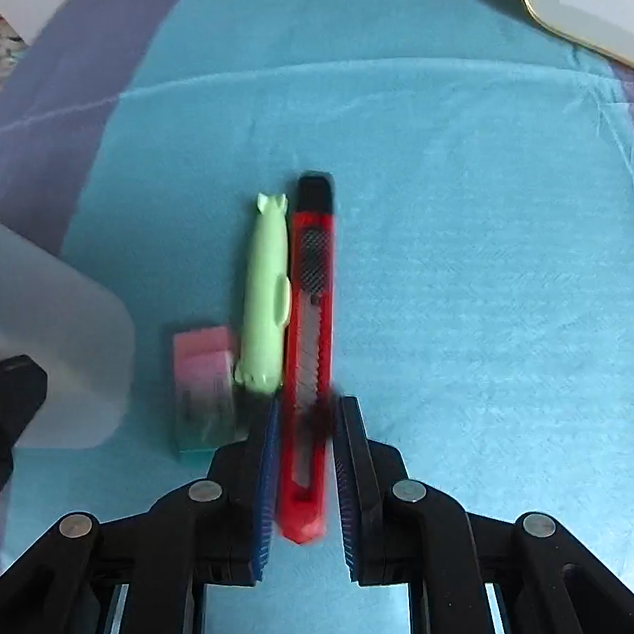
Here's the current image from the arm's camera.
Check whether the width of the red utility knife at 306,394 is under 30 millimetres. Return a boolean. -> true
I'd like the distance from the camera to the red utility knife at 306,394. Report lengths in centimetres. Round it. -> approx. 13 centimetres
